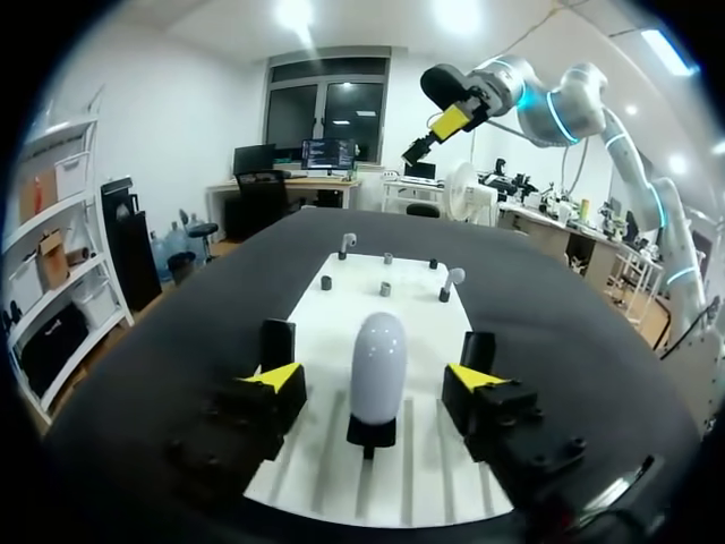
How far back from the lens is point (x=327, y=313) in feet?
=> 0.7 feet.
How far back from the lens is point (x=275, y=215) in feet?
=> 5.7 feet.
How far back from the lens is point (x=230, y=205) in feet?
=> 8.1 feet.
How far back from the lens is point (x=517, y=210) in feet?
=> 4.5 feet.
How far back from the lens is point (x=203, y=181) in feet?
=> 6.5 feet.
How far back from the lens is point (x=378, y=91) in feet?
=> 7.4 feet.
